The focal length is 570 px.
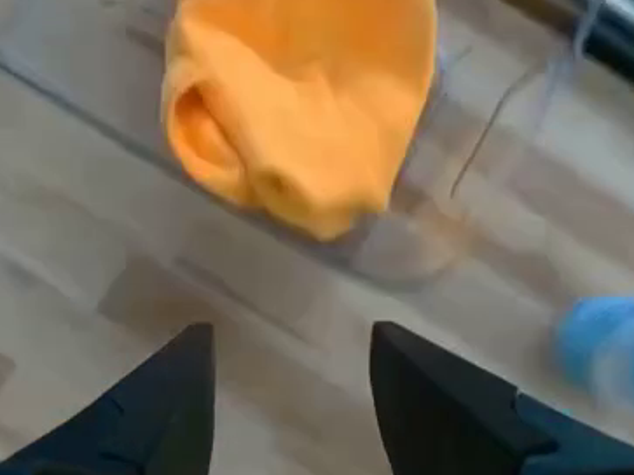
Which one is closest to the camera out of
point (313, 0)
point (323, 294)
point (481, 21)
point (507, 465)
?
point (507, 465)

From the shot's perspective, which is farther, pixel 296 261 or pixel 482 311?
pixel 482 311

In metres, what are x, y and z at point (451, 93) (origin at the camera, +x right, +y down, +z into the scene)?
(0.076, -0.083, 0.342)

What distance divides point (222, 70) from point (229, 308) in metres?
0.129

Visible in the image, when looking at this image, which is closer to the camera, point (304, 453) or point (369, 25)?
point (369, 25)

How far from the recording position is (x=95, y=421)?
0.063 metres

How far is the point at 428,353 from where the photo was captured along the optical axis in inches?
3.64

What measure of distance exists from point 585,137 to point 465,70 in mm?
83

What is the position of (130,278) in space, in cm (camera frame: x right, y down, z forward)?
(-10.1, 2.2, 29.6)

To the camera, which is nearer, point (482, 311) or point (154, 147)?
point (154, 147)

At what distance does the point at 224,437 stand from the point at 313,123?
0.172 m

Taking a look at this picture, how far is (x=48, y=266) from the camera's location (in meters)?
0.287

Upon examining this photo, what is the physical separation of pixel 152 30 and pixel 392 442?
0.280 metres

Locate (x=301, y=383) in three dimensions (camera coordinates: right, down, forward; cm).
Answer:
(-0.9, 8.0, 31.1)

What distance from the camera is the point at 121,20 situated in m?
0.305

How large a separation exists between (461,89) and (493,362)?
0.519ft

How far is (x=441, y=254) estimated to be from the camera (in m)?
0.334

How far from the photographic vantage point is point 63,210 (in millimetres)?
291

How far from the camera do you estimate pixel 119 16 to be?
1.002 feet

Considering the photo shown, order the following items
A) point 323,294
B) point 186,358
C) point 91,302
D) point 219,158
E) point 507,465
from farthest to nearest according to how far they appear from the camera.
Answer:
point 323,294
point 91,302
point 219,158
point 186,358
point 507,465

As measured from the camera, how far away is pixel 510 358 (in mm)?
338

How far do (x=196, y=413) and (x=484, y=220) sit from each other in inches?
11.28

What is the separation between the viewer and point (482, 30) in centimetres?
35.0
